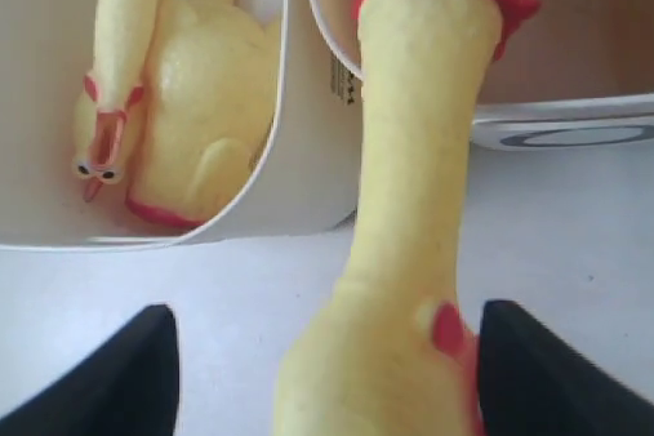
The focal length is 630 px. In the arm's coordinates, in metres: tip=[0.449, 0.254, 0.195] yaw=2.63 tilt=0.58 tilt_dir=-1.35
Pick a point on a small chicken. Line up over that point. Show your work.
Small chicken: at (177, 102)
Where the gripper would land: (371, 326)
Gap right in the picture ≈ -0.140 m
Gap up in the picture ≈ 0.081 m
Picture right, in the arm's axes = (cos(yaw), sin(yaw)) = (cos(2.63), sin(2.63)) = (-0.872, 0.490)
Picture up, in the arm's axes = (-sin(yaw), cos(yaw)) = (-0.490, -0.872)
Move = gap right × picture right + gap up × picture up = -0.140 × (-0.872, 0.490) + 0.081 × (-0.490, -0.872) = (0.082, -0.139) m
New position = tip + move = (0.449, 0.254) + (0.082, -0.139) = (0.531, 0.115) m
Distance to move = √(0.082² + (-0.139)²) = 0.161 m
Lined up already (within 0.02 m)? 0.161 ≥ 0.02, so no
